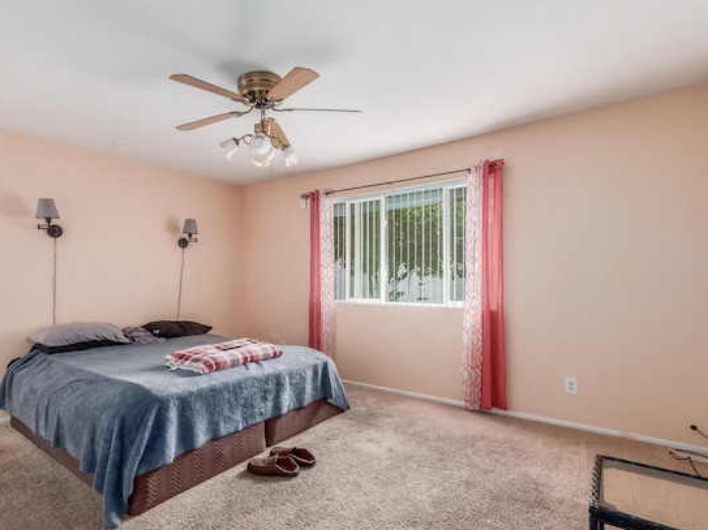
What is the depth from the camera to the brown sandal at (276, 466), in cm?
237.3
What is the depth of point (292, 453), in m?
2.509
